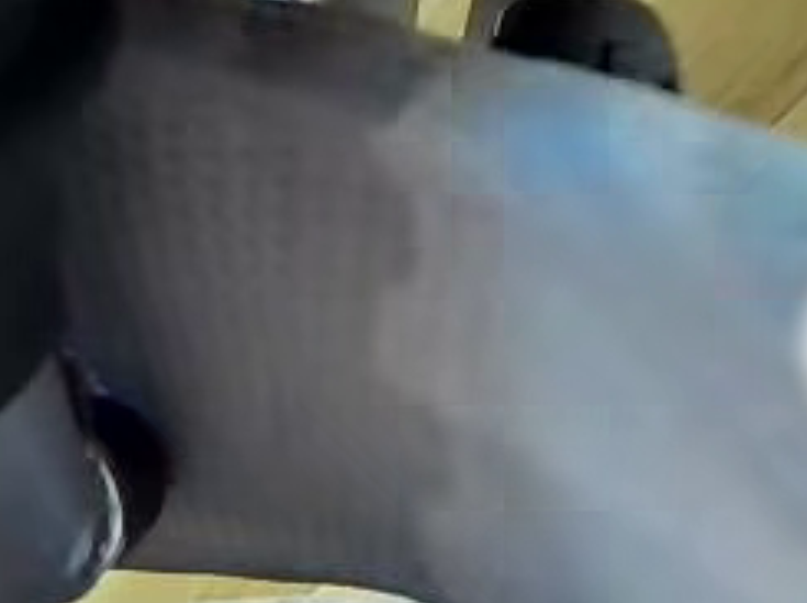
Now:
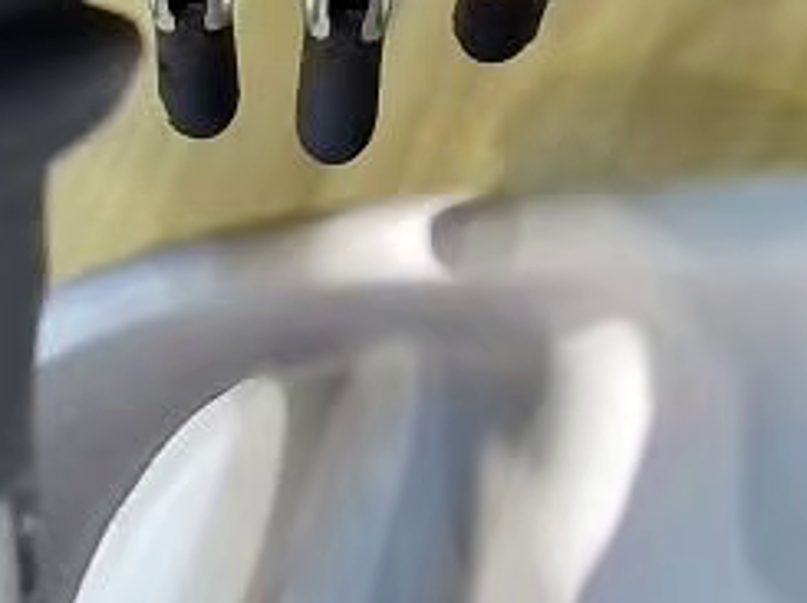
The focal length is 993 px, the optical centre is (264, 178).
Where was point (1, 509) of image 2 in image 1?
on the gripper
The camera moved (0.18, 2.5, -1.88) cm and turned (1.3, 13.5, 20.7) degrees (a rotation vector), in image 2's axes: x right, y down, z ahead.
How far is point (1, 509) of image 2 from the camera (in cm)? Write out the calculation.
In image 1: it moves with the camera, so can't triangulate
Depth ≈ 6.3 cm
